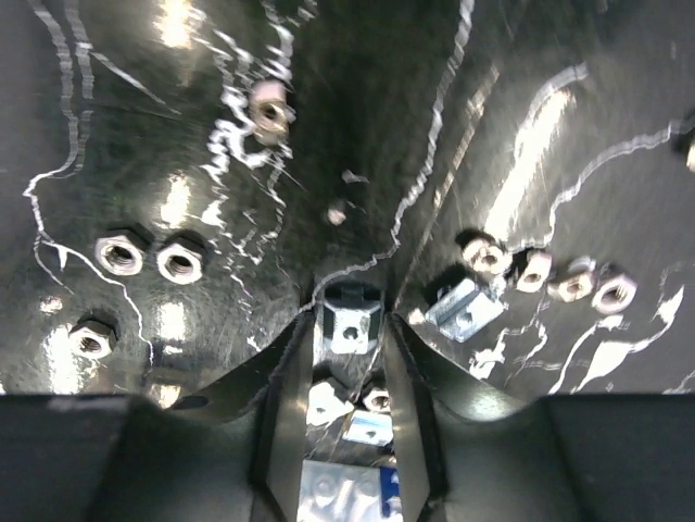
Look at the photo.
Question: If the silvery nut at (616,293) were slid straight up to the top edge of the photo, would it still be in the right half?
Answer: yes

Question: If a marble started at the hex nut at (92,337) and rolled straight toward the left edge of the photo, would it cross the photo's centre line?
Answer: no

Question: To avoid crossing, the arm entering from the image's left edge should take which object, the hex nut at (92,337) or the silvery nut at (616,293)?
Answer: the hex nut

